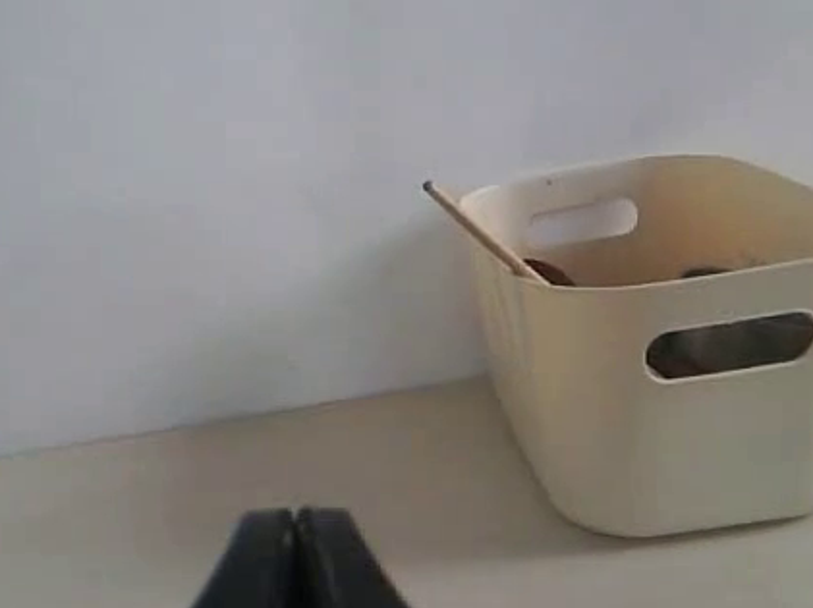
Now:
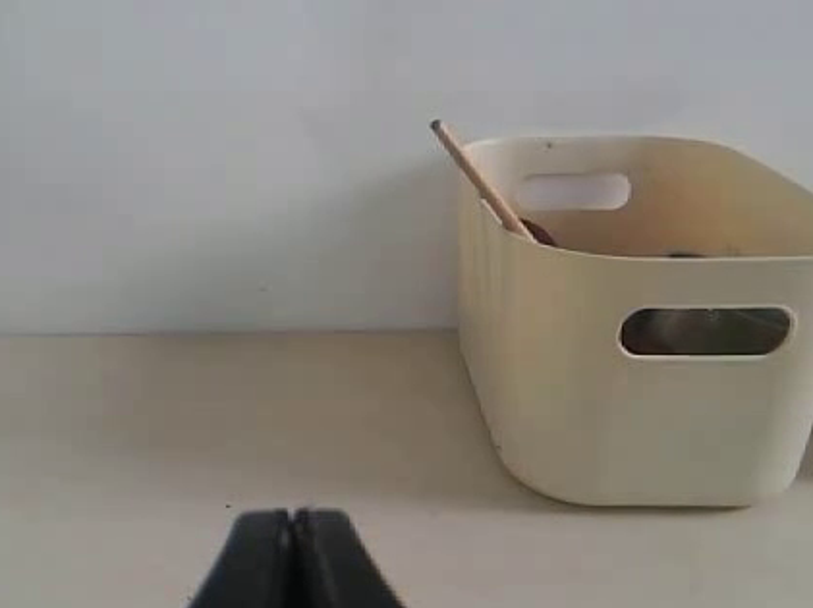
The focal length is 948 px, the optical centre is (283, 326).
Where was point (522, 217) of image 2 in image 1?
[531, 258]
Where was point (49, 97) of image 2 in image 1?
[56, 214]
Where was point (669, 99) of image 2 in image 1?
[659, 119]
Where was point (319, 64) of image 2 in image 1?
[310, 141]
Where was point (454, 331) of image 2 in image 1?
[486, 377]
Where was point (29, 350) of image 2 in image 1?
[71, 460]
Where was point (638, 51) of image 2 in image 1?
[619, 78]
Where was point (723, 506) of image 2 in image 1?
[785, 519]
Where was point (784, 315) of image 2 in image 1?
[808, 318]
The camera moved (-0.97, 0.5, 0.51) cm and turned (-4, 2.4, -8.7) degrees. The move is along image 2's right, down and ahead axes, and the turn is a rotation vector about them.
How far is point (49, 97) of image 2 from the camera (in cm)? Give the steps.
Match in image 1: (56, 214)
Lens distortion: small
With the camera's turn undone = (56, 214) rotated by (4, -2.4, 8.7) degrees = (36, 108)
Shift in x = 36 - 49 = -13 px
Pixels from centre = 36 - 283 = -247 px
Depth = (focal length * move right - pixels from centre * move ahead) / shift = (948 * (-0.97) - (-247) * 0.51) / (-13) = (-919.56 - (-125.97)) / (-13) = -793.59 / (-13) = 61.0 cm
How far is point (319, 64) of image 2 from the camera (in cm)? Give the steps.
Match in image 1: (310, 141)
Lens distortion: small
With the camera's turn undone = (310, 141) rotated by (4, -2.4, 8.7) degrees = (304, 75)
Shift in x = 304 - 319 = -15 px
Pixels from centre = 304 - 283 = 21 px
Depth = (focal length * move right - pixels from centre * move ahead) / shift = (948 * (-0.97) - 21 * 0.51) / (-15) = (-919.56 - 10.71) / (-15) = -930.27 / (-15) = 62.0 cm
